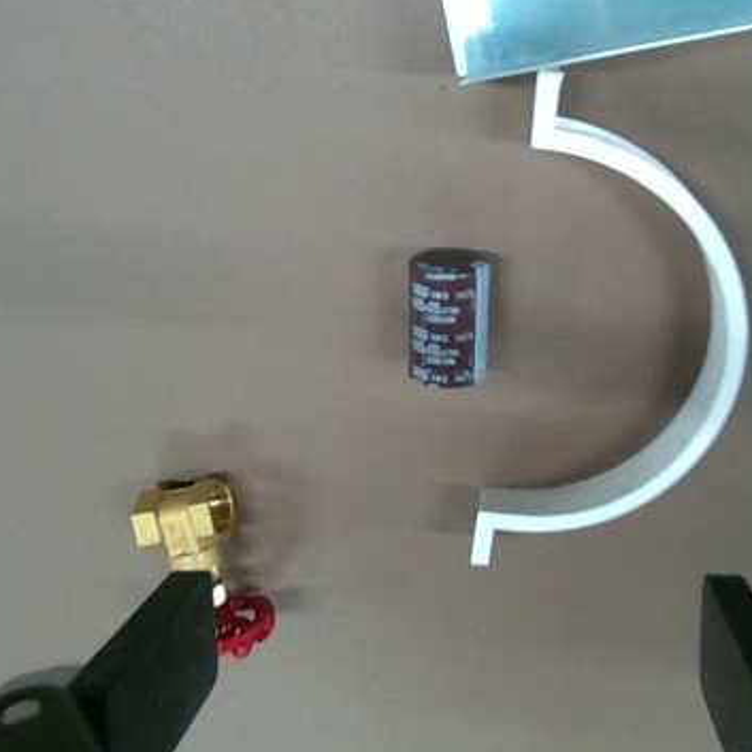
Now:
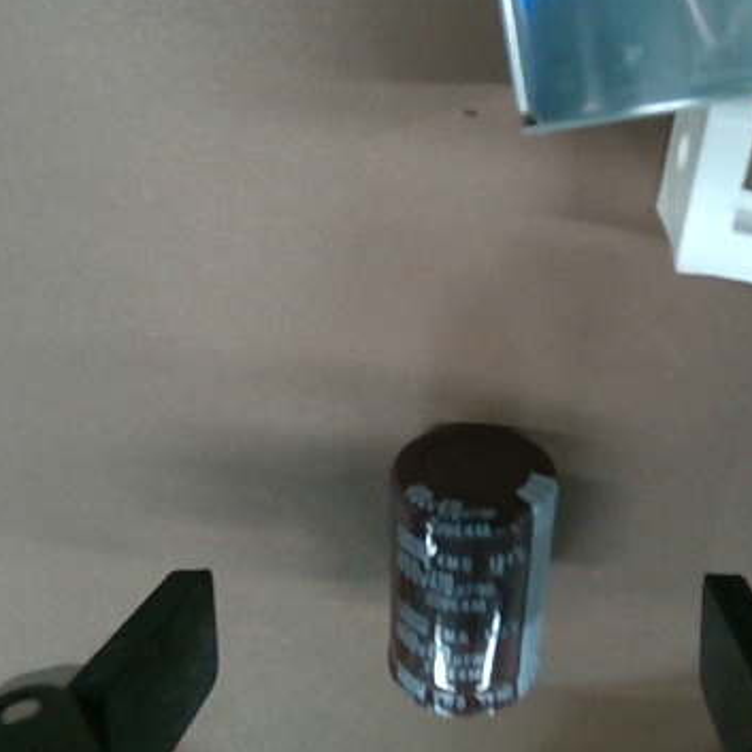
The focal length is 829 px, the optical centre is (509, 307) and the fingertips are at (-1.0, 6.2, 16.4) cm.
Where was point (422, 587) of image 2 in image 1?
[424, 312]
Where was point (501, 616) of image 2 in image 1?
[463, 327]
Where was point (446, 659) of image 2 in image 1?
[437, 352]
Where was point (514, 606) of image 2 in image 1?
[469, 322]
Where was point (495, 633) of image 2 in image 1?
[461, 337]
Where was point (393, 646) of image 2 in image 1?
[410, 358]
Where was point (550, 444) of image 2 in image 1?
[486, 253]
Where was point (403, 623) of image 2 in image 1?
[415, 337]
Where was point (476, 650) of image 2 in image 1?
[452, 347]
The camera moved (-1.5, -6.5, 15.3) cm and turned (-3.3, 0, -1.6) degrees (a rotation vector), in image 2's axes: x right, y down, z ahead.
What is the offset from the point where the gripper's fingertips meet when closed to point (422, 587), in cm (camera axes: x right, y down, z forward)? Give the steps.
Same point in image 1: (424, 312)
Lens distortion: small
Without the rotation = (424, 312) rotated by (3.3, 0, 1.6) degrees = (424, 262)
Disparity in y = 262 - 587 = -325 px
Pixels from centre = 262 - 307 = -45 px
Depth = (focal length · move down - pixels from centre · move ahead) / disparity = (829 · (-6.5) - (-45) · 15.3) / (-325) = (-5388.5 - (-688.5)) / (-325) = -4700 / (-325) = 14.5 cm
Right of the camera = (x - centre x) · depth / focal length = (422 - 509) · 14.5 / 829 = -1.5 cm
Down from the camera = (y - centre y) · depth / focal length = (587 - 307) · 14.5 / 829 = 4.9 cm
From the fingertips = (right, down, depth) - fingertips = (-1.5, 4.9, 14.5) - (-1.0, 6.2, 16.4) = (-0.5, -1.3, -1.9) cm
Is that point where the fingertips would close? maybe
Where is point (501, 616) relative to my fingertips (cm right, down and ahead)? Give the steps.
Same point in image 1: (463, 327)
Lens distortion: small
Without the rotation = (463, 327) rotated by (3.3, 0, 1.6) degrees = (463, 278)
Disparity in y = 278 - 616 = -338 px
Pixels from centre = 278 - 307 = -29 px
Depth = (focal length · move down - pixels from centre · move ahead) / disparity = (829 · (-6.5) - (-29) · 15.3) / (-338) = (-5388.5 - (-443.7)) / (-338) = -4944.8 / (-338) = 14.6 cm
Right of the camera = (x - centre x) · depth / focal length = (501 - 509) · 14.6 / 829 = -0.1 cm
Down from the camera = (y - centre y) · depth / focal length = (616 - 307) · 14.6 / 829 = 5.4 cm
From the fingertips = (right, down, depth) - fingertips = (-0.1, 5.4, 14.6) - (-1.0, 6.2, 16.4) = (0.9, -0.8, -1.8) cm
Is that point where the fingertips would close? yes
